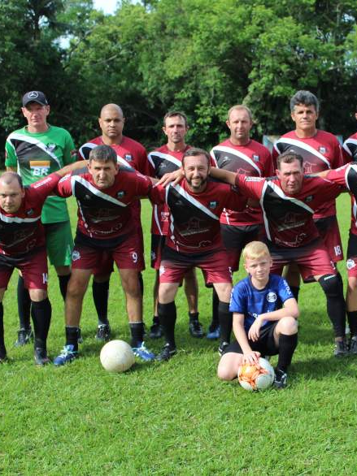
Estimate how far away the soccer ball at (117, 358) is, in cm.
487.9
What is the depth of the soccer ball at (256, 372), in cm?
447.3
